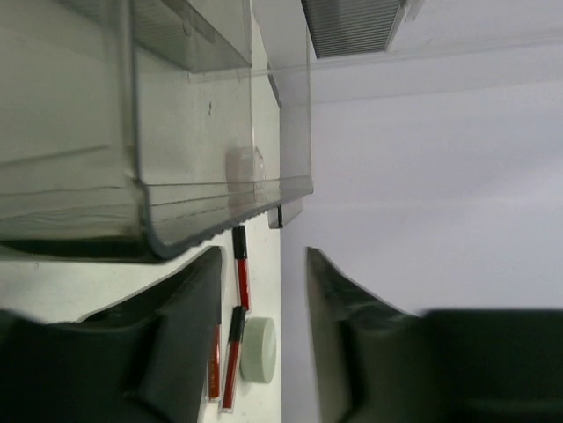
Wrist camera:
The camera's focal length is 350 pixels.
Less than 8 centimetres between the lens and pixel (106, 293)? no
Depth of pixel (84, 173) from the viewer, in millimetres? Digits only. 169
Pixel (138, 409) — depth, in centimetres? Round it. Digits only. 7
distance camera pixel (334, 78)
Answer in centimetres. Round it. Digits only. 69
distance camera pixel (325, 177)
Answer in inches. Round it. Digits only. 30
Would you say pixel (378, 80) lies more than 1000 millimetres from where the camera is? no
